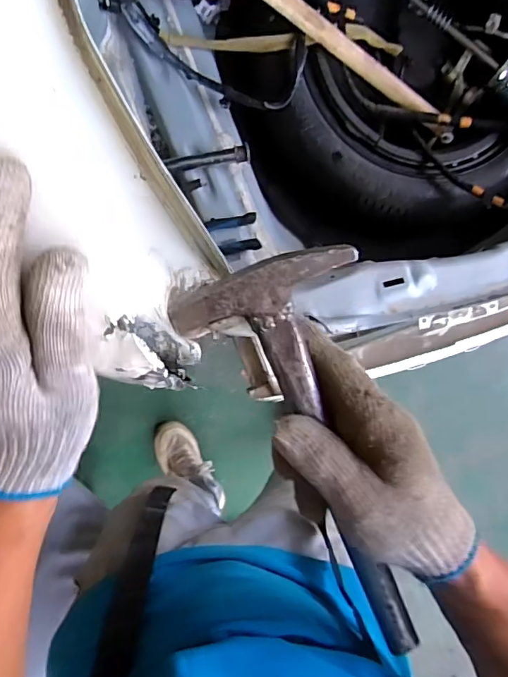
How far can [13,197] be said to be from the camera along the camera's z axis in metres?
0.231

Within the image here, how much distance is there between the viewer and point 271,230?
0.843 m

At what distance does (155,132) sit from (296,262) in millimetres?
635

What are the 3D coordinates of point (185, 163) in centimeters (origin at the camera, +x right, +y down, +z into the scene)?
(-10.4, -26.3, 76.5)

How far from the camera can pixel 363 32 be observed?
0.831 m

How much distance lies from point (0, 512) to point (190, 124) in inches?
26.60

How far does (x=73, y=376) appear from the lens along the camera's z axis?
0.249 m

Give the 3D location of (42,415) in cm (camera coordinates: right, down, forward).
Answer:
(-10.6, 3.9, 24.6)

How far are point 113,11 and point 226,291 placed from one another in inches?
26.65

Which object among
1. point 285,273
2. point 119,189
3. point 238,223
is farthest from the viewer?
point 238,223

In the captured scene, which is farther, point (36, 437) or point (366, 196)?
point (366, 196)

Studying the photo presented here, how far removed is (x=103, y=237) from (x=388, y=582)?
0.291 metres

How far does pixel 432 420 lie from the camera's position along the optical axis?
1.629m

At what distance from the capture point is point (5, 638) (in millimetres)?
267

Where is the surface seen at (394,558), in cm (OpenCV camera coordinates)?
(7.7, 12.2, 26.5)

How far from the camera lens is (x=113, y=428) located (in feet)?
4.101

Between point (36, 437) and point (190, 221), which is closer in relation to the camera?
point (36, 437)

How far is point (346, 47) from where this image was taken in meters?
0.787

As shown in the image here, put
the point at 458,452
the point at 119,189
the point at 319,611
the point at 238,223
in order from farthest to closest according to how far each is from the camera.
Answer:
the point at 458,452 > the point at 238,223 > the point at 319,611 > the point at 119,189

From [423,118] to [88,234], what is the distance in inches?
29.92

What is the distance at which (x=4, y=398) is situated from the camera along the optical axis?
0.238 meters

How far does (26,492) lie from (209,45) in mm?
776
